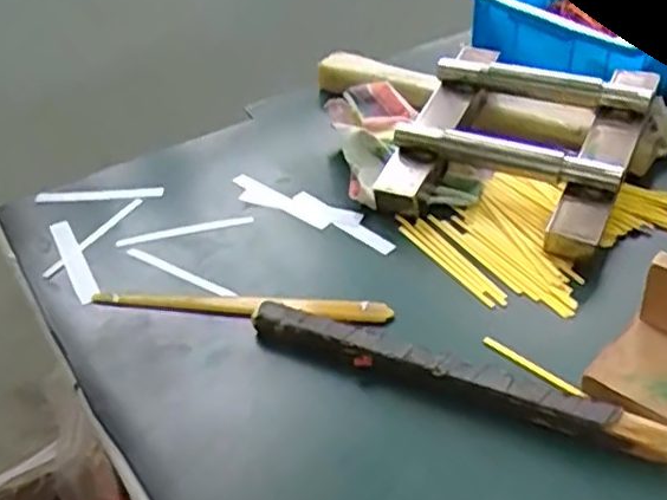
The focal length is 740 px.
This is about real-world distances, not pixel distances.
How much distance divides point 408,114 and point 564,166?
171mm

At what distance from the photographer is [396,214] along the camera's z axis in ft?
2.011

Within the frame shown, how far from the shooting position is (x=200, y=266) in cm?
58.1

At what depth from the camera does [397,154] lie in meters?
0.625

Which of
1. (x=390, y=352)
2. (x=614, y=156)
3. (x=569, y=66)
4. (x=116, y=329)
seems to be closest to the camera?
(x=390, y=352)

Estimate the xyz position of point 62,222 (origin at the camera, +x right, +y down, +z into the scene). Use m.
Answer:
(-0.226, -0.023, 0.620)

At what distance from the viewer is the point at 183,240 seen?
60.1 cm

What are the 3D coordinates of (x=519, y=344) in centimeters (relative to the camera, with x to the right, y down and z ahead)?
(12.6, 6.4, 50.2)

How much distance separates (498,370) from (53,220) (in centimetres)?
39.2

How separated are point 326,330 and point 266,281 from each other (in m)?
0.089

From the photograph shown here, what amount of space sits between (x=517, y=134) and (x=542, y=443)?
0.328 m

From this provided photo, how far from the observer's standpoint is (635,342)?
1.520 ft

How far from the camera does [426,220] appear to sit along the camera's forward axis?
0.599 m

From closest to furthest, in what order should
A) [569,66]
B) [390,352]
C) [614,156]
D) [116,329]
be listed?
[390,352]
[116,329]
[614,156]
[569,66]

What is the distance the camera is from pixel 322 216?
60.9 cm

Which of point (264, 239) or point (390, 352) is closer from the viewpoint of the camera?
point (390, 352)

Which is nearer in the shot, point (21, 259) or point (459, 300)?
point (459, 300)

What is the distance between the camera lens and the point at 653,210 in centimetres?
59.0

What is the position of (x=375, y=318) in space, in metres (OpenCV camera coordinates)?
(0.029, 0.047, 0.513)

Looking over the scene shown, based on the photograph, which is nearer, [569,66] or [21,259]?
[21,259]

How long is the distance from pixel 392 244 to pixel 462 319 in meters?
0.099

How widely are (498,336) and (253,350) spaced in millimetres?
165

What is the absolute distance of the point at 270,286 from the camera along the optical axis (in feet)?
1.821
